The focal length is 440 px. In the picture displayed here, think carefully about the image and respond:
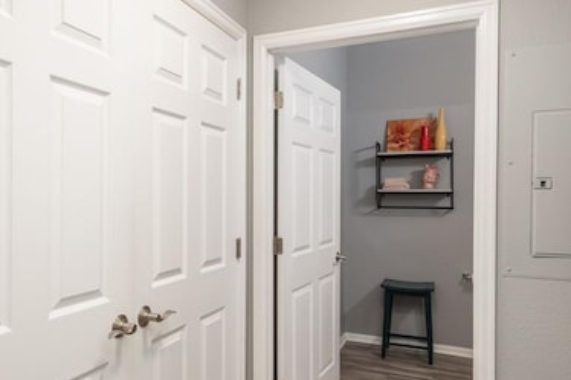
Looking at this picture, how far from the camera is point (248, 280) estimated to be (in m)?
2.17

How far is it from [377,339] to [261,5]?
306 cm

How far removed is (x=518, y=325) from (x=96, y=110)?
70.5 inches

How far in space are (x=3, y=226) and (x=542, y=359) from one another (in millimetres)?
1973

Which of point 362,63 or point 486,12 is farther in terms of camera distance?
point 362,63

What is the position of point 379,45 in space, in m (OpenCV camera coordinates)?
(0.80, -1.26, 4.00)

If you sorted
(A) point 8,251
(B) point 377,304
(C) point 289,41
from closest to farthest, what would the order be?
(A) point 8,251 < (C) point 289,41 < (B) point 377,304

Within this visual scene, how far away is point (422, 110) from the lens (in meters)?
3.93

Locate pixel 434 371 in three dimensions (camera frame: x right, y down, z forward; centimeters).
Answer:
(113, 140, 349)

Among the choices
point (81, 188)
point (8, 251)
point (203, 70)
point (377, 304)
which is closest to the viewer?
point (8, 251)

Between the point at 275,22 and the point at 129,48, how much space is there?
102cm

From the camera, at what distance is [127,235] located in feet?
4.40

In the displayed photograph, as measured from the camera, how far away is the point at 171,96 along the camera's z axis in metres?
1.56

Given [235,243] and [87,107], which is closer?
[87,107]

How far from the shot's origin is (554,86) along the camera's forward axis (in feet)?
6.04

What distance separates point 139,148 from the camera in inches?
54.8

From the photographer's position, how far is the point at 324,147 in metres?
2.82

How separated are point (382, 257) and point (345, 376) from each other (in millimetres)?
1120

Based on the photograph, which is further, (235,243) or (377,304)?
(377,304)

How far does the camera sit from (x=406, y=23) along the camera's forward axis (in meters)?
1.99

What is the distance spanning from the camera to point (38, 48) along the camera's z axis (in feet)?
3.39

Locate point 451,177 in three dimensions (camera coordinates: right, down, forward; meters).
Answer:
(1.35, -0.10, 3.83)

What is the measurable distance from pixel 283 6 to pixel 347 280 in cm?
267
